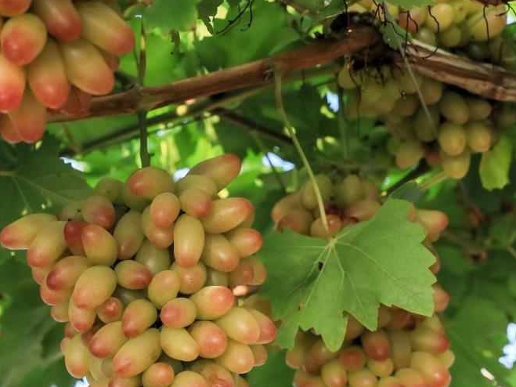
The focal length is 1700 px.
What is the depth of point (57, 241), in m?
1.03
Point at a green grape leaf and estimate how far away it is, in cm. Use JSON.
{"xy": [348, 274], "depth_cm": 115.0}
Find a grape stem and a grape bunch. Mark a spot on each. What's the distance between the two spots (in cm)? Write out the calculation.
Grape stem: pixel (297, 143), depth ≈ 111.3 cm
Grape bunch: pixel (156, 330), depth ≈ 101.2 cm
Difference in the image plane ≈ 15.9 cm
Depth difference = 111.3 - 101.2 = 10.1 cm
Straight-line distance = √(difference in the image plane² + depth difference²) = √(15.9² + 10.1²) = 18.8 cm
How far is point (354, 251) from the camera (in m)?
1.15
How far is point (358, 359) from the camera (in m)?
1.21
